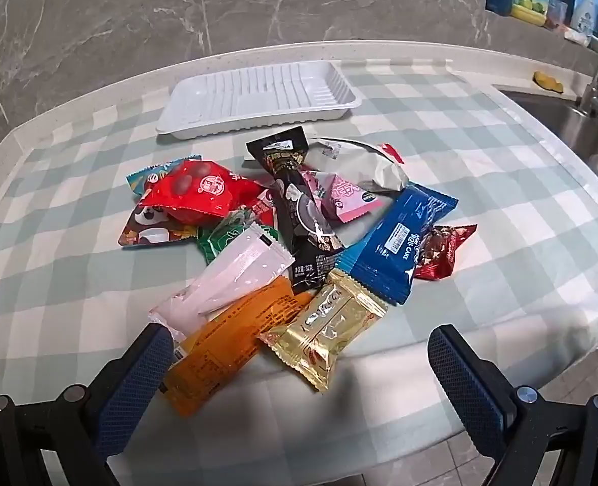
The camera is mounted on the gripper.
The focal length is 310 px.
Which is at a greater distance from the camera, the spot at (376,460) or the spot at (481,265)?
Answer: The spot at (481,265)
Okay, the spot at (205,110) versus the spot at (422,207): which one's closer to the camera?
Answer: The spot at (422,207)
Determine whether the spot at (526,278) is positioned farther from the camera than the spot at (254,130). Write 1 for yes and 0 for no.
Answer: 0
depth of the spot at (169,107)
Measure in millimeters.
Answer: About 428 mm
